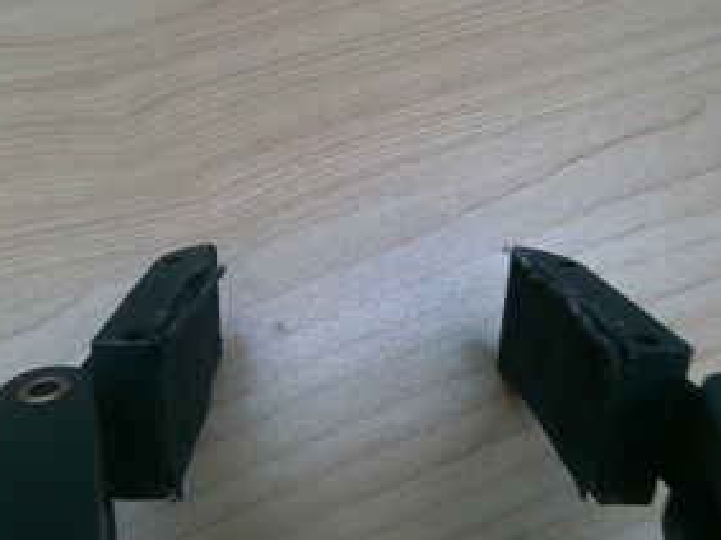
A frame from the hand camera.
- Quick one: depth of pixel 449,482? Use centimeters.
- 9.9 centimeters or so.
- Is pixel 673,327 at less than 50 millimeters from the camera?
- no
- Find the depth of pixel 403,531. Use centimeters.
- 9.5 centimeters from the camera.
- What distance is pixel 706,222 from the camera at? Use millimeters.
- Its depth is about 131 millimeters.
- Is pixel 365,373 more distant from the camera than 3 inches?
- yes
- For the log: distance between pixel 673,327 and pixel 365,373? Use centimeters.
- It's about 6.3 centimeters.
